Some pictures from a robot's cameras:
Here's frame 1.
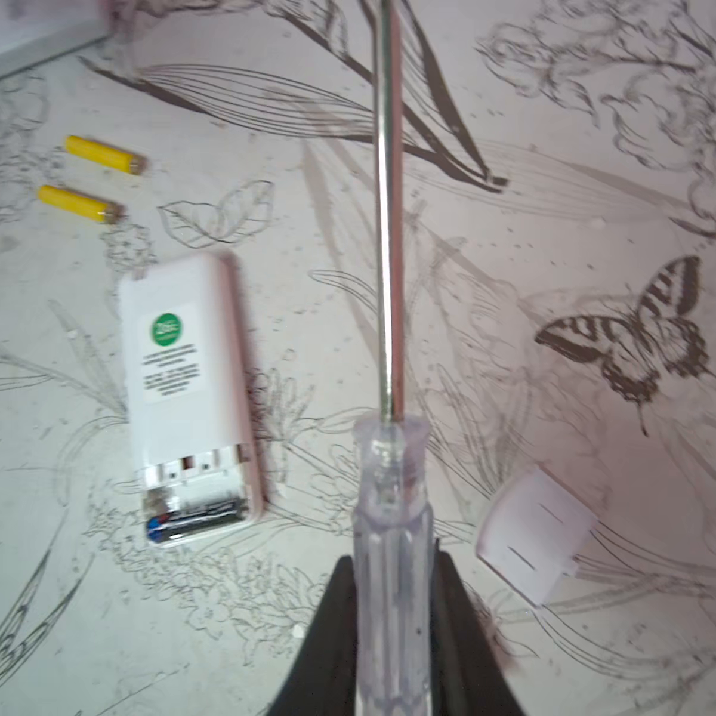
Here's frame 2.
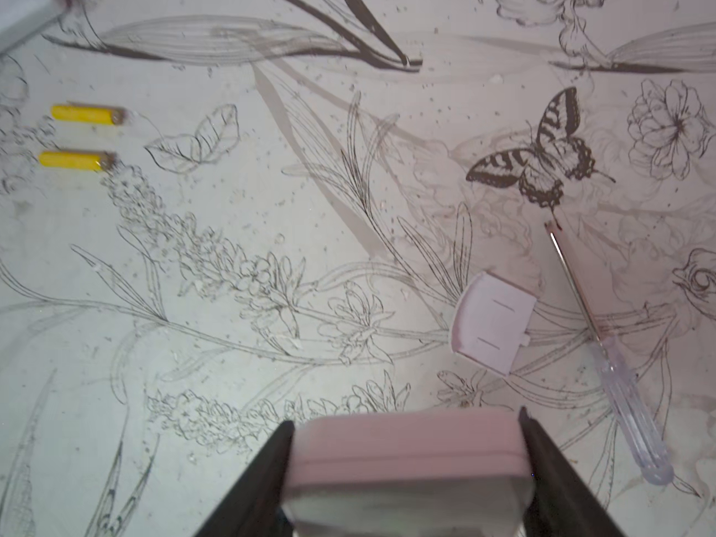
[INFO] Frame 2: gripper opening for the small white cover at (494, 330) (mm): 46
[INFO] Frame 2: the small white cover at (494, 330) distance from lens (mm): 225
